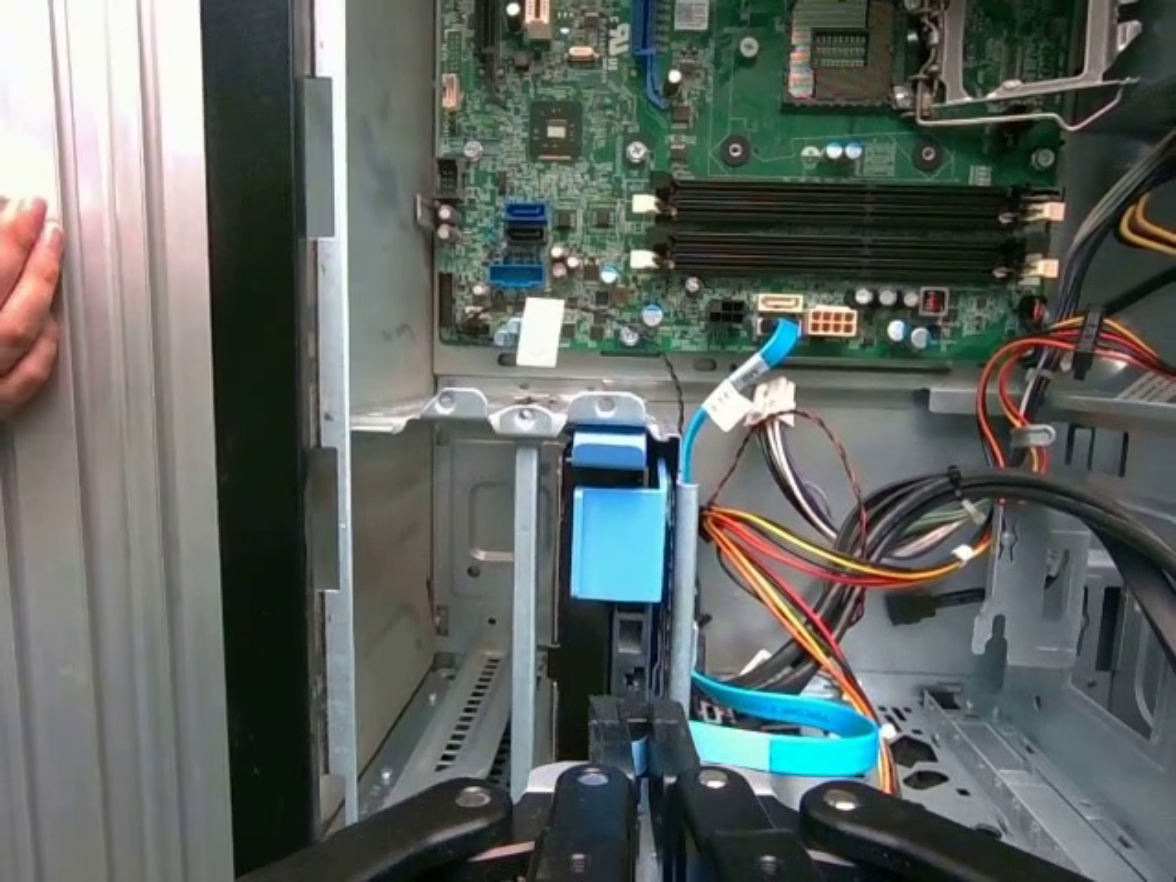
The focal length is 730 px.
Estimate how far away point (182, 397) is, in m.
0.334
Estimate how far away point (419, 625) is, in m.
0.298
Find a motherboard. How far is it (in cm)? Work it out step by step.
Pixel: (704, 173)
Opposite edges: (436, 182), (1057, 182)
Span in the image = 1057 - 436 = 621 px
Actual span ≈ 24.4 cm
Depth = focal length · actual span / span in the image = 730 · 24.4 / 621 = 28.7 cm
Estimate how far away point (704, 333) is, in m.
0.296
